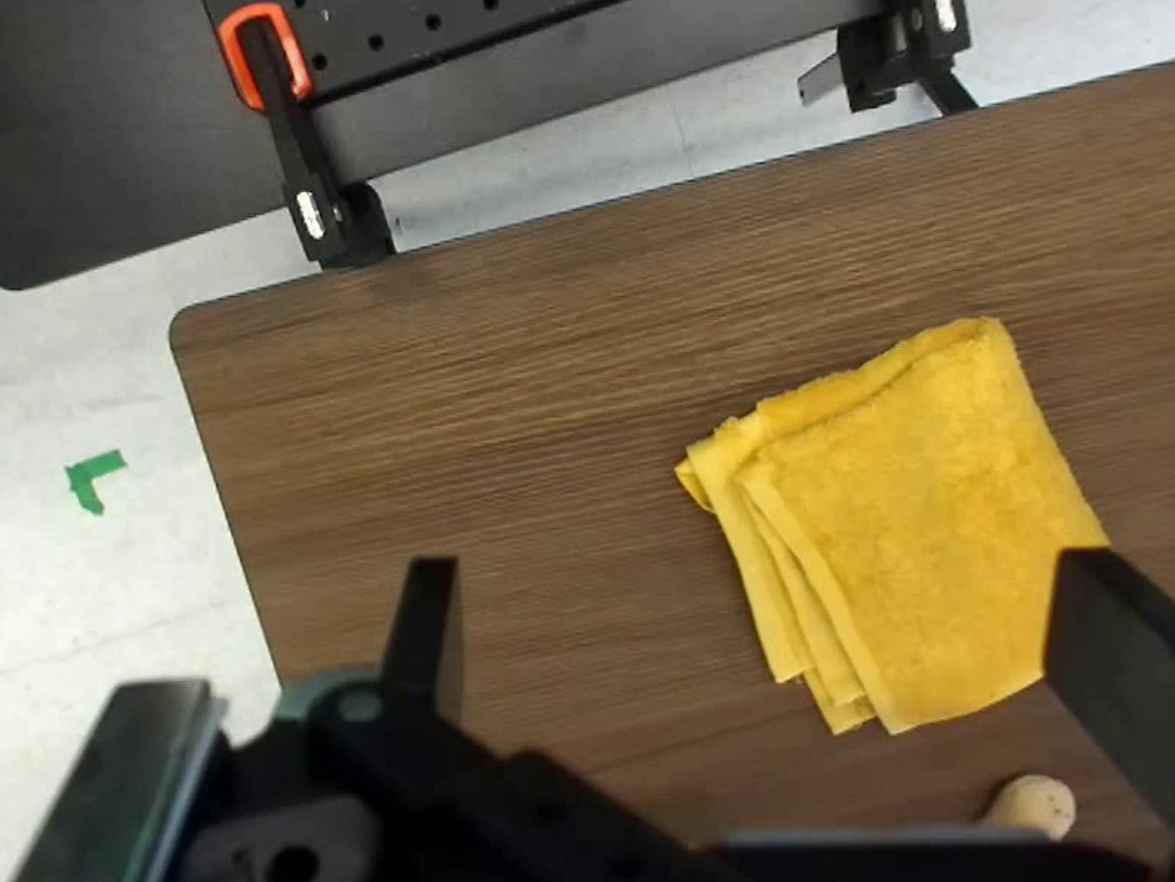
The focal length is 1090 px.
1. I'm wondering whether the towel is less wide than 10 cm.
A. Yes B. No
B
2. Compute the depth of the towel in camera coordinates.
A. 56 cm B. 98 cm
A
